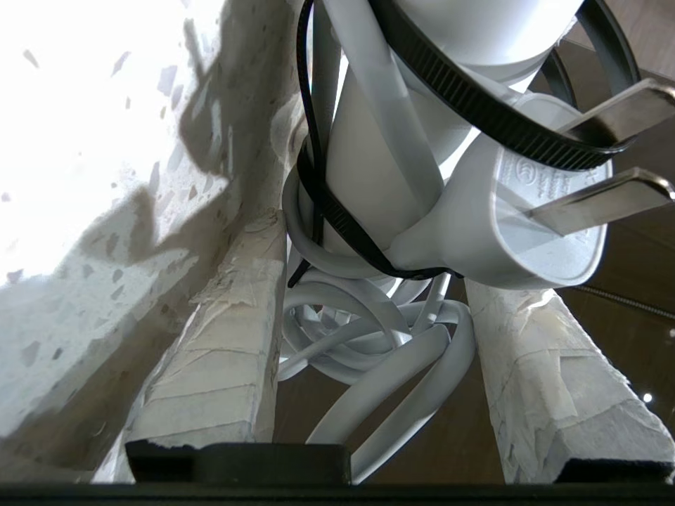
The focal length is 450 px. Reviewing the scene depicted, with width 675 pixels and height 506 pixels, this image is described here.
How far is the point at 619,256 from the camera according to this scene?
653 mm

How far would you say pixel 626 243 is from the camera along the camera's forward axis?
23.59 inches

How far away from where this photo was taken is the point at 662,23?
0.919 feet

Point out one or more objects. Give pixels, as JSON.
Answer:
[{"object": "hair dryer", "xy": [377, 140]}]

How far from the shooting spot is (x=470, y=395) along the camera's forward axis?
919mm

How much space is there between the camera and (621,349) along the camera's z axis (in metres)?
0.948

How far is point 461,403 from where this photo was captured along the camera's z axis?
0.920 m

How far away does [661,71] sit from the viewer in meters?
0.284
